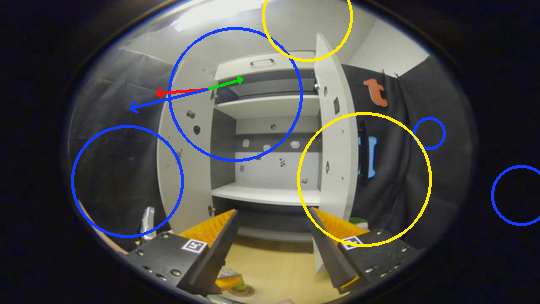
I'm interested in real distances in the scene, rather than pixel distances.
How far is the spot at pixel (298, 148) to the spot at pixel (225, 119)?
428 millimeters
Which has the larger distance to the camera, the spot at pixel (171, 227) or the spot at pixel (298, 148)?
the spot at pixel (298, 148)
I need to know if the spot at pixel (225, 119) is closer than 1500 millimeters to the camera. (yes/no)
yes
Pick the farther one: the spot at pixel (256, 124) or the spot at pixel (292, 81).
the spot at pixel (256, 124)
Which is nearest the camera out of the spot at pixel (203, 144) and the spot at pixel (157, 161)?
the spot at pixel (157, 161)
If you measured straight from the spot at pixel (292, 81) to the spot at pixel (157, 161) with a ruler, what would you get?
677 millimeters
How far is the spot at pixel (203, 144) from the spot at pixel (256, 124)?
374 millimeters
